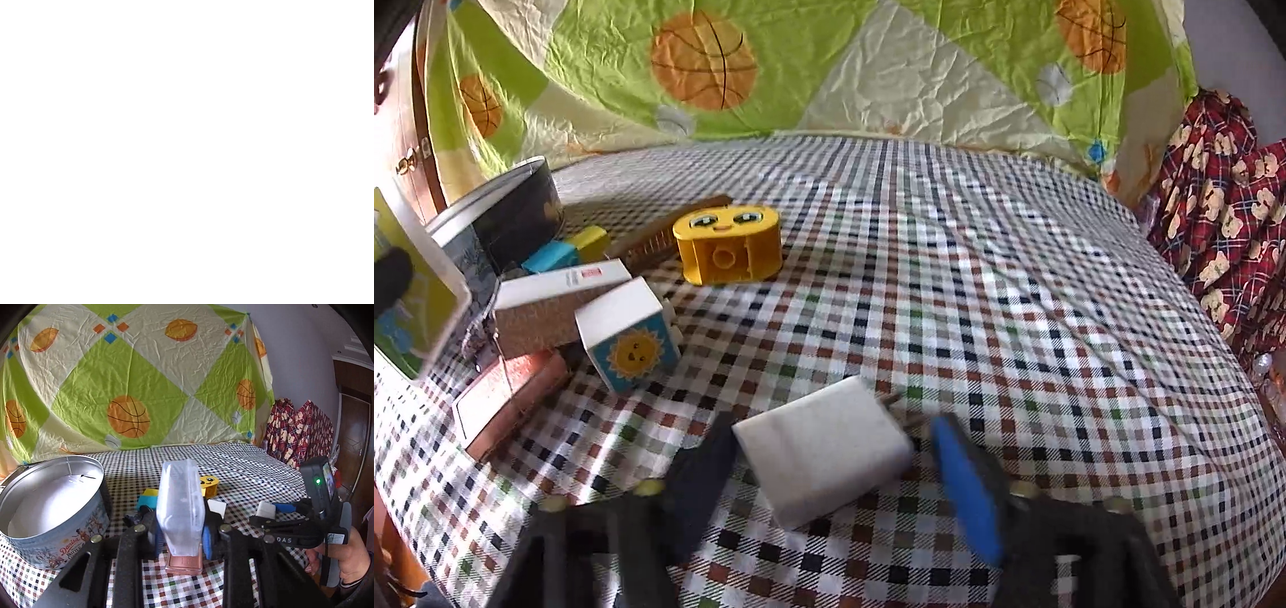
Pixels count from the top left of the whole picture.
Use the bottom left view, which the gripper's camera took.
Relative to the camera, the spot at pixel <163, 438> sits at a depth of 557 millimetres.
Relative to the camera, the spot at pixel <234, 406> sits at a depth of 632 millimetres.
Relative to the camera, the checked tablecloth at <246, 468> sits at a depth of 443 millimetres.
